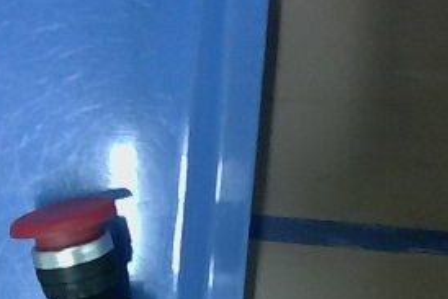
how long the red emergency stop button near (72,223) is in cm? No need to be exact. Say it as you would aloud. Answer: four centimetres
